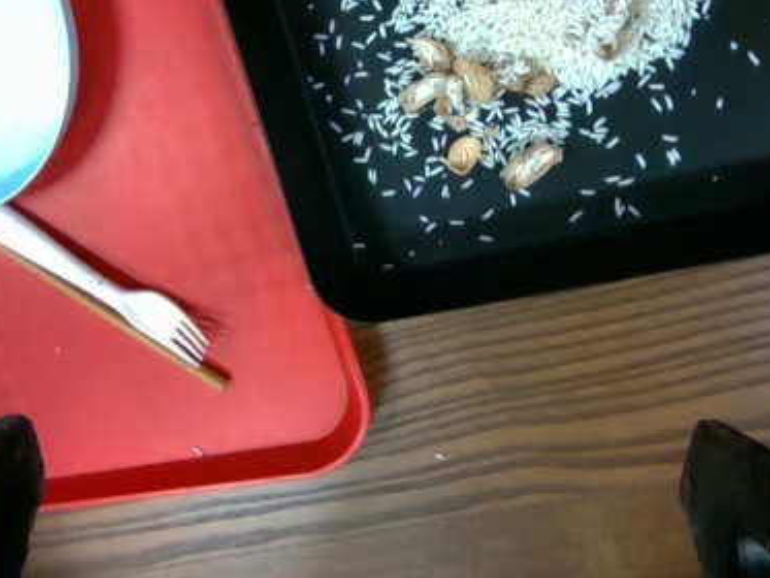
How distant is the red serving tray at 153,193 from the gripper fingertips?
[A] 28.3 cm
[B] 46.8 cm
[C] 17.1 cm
[A]
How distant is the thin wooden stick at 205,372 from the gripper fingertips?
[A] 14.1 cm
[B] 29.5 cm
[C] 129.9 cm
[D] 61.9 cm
[B]
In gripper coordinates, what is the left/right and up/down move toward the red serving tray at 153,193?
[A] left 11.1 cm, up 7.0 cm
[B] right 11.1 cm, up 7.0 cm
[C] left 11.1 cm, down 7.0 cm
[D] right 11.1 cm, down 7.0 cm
[C]
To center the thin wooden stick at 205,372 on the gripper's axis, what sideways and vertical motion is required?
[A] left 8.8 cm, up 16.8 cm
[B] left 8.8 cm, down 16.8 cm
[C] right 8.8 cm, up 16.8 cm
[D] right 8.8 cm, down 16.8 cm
[B]
